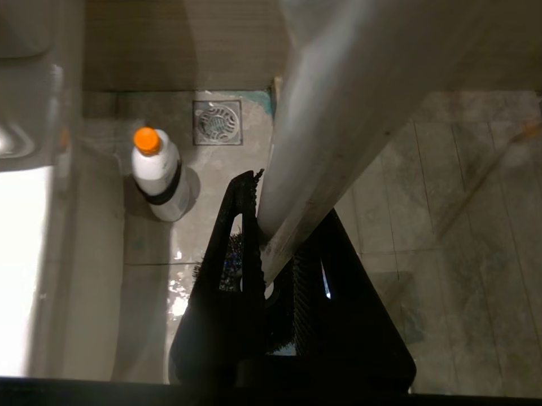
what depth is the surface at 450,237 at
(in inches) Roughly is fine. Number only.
29
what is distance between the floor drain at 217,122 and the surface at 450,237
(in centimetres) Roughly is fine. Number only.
53
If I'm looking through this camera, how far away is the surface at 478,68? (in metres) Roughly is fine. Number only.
0.76
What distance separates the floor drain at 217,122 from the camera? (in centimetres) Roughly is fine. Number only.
77
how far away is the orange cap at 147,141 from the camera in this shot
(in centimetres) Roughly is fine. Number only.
45
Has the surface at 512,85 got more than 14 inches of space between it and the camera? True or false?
True.
